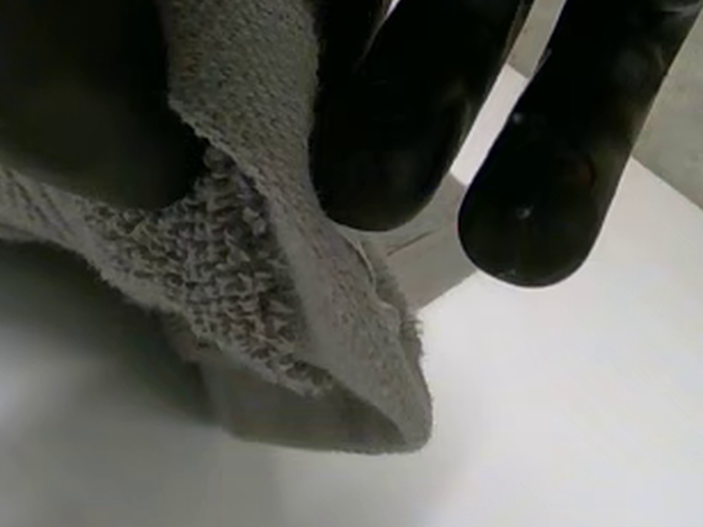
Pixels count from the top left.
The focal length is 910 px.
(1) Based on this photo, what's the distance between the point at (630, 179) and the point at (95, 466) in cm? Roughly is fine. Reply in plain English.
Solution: The straight-line distance between the point at (630, 179) and the point at (95, 466) is 49 cm.
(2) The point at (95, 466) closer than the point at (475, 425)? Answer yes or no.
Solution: yes
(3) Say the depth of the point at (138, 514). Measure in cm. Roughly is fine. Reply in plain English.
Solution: The camera depth at the point at (138, 514) is 19 cm.
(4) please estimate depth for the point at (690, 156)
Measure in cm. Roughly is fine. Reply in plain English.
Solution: The point at (690, 156) sits 63 cm from the camera.
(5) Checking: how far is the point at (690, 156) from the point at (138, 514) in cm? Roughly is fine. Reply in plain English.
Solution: The real-world distance between the point at (690, 156) and the point at (138, 514) is approximately 54 cm.
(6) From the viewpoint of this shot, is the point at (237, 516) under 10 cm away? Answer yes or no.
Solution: no
